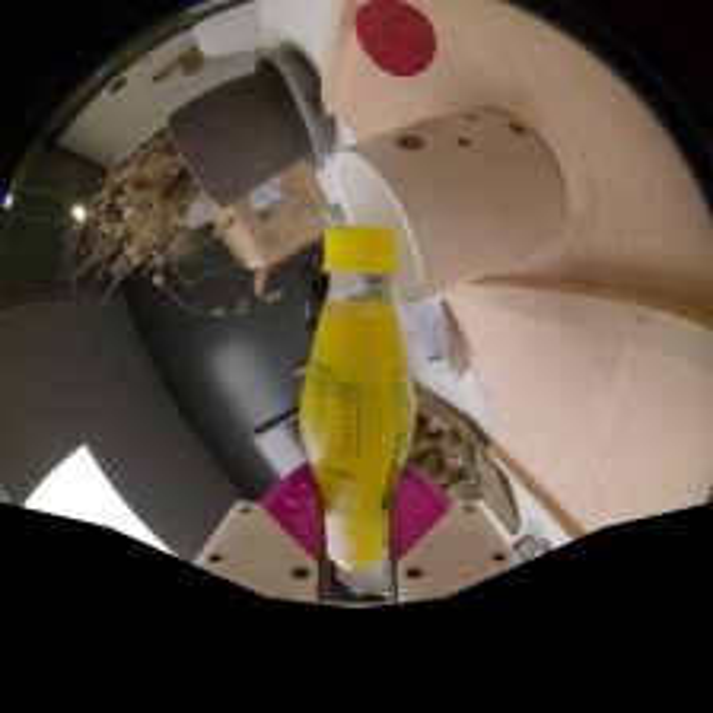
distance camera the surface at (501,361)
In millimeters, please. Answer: It's 259 mm away.
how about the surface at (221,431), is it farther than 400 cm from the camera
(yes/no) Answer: No.
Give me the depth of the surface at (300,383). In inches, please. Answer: Roughly 97.4 in.
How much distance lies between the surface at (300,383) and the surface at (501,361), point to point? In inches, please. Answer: roughly 91.5 in
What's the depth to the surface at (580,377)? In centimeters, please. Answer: It's about 14.5 cm away.
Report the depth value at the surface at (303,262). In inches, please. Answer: Its depth is about 71.9 in.
